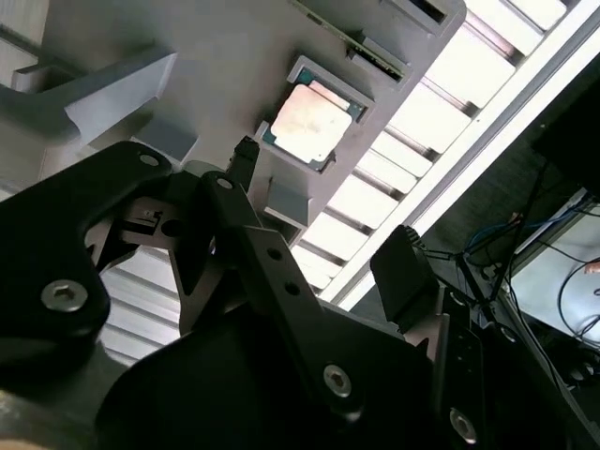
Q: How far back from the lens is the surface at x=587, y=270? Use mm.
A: 1210 millimetres
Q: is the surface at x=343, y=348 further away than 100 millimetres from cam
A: nope
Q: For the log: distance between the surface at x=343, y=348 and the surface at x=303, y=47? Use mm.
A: 208 millimetres
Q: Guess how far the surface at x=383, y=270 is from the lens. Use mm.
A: 145 millimetres
